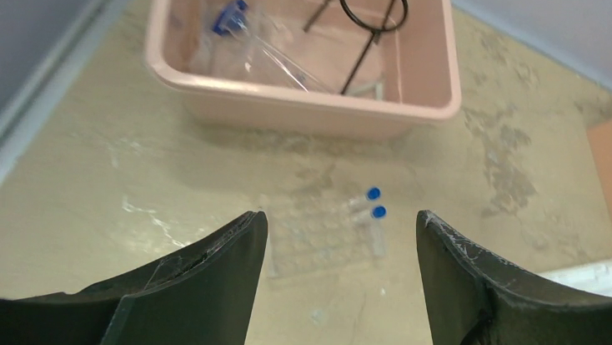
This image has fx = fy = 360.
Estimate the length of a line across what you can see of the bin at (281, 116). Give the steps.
Physical size ≈ 29.2 cm
Edge pixels: (145, 47), (454, 47)
Size in pixels = 454 - 145 = 309 px
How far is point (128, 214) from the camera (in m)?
0.368
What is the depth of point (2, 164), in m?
0.348
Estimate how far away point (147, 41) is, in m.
0.276
